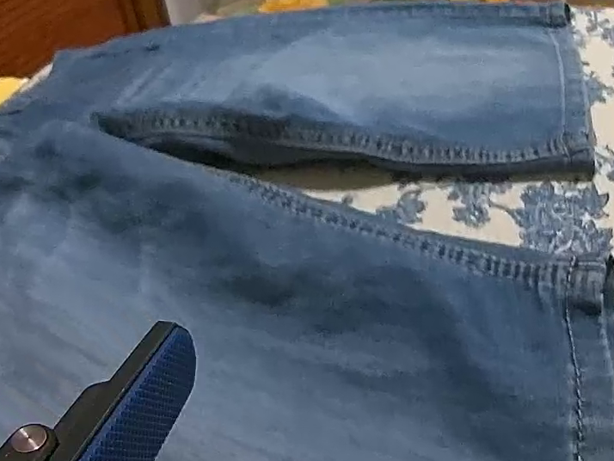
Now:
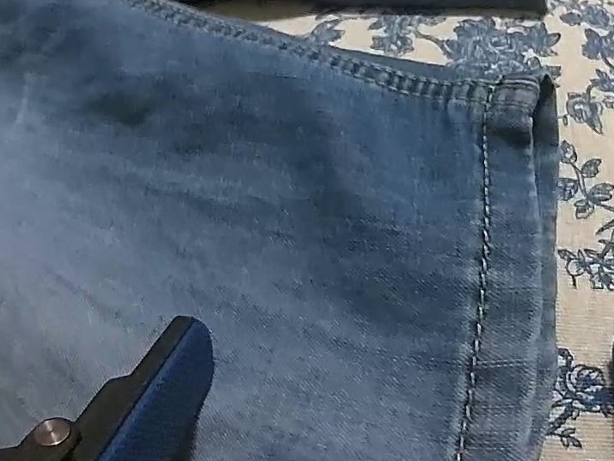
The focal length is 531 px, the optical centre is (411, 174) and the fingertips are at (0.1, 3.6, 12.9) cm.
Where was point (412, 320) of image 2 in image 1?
[530, 456]
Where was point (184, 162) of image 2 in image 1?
[326, 339]
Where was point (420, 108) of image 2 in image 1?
[515, 290]
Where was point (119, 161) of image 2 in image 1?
[260, 335]
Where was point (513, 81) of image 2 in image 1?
[586, 263]
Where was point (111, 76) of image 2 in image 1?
[246, 262]
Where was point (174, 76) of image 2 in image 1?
[311, 268]
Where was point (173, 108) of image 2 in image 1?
[312, 295]
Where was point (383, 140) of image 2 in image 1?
[492, 320]
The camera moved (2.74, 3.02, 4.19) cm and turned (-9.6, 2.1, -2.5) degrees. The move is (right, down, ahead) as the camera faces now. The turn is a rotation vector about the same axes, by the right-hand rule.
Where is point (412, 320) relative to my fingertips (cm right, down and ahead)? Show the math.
Same point in image 1: (530, 456)
Lens distortion: too large to triangulate
Estimated depth ≈ 11.4 cm
Right of the camera = (x − centre x) × depth / focal length = (412 − 411) × 11.4 / 531 = 0.0 cm
Down from the camera = (y − centre y) × depth / focal length = (320 − 174) × 11.4 / 531 = 3.1 cm
Offset = (right, down, depth) − fingertips = (0.0, 3.1, 11.4) − (0.1, 3.6, 12.9) = (-0.1, -0.5, -1.5) cm
Would the fingertips close on that exact spot? yes
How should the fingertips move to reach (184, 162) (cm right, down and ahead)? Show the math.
Same point in image 1: (326, 339)
Lens distortion: too large to triangulate
Estimated depth ≈ 14.4 cm
Right of the camera ≈ -6.6 cm
Down from the camera ≈ -0.3 cm
Offset = (right, down, depth) − fingertips = (-6.6, -0.3, 14.4) − (0.1, 3.6, 12.9) = (-6.7, -3.9, 1.5) cm
Would the fingertips close on that exact spot? no
